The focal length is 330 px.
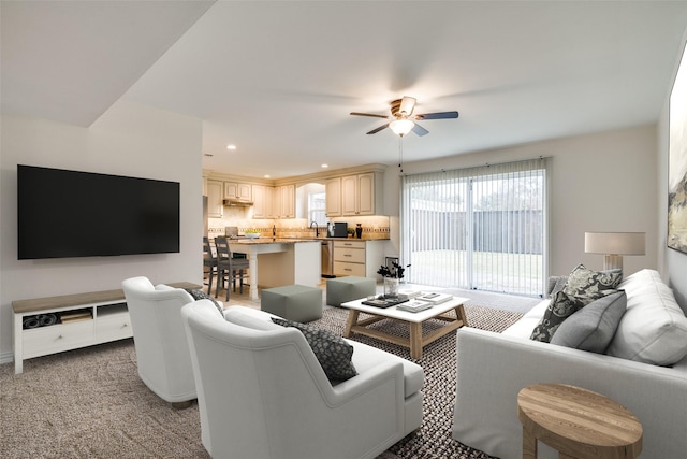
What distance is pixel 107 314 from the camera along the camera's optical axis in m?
3.03

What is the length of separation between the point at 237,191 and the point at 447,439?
744 cm

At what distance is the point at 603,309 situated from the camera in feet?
5.04

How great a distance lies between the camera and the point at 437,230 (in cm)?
639

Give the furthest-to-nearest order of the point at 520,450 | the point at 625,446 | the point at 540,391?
the point at 520,450, the point at 540,391, the point at 625,446

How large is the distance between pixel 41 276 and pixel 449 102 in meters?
4.19

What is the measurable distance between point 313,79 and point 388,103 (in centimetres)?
92

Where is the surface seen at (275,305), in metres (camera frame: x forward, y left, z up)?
(3.78, 0.77, -0.86)

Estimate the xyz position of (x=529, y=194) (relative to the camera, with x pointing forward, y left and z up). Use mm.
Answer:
(5281, -2938, 559)

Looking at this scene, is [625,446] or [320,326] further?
[320,326]

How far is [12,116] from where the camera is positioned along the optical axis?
282 centimetres

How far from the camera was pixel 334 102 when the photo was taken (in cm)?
345

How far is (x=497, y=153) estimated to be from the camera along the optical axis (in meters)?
5.61

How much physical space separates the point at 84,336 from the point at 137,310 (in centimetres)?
120

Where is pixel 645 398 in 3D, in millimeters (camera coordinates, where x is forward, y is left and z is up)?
(1266, -1142, -637)

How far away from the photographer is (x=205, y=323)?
4.17ft

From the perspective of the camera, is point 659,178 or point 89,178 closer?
point 89,178

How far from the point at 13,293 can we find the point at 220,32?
279cm

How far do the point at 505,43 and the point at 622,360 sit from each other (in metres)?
2.09

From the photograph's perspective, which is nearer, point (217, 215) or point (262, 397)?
point (262, 397)

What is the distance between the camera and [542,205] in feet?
16.9

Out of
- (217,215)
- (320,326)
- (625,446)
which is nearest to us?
(625,446)

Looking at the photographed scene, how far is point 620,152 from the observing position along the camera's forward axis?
4.52 metres
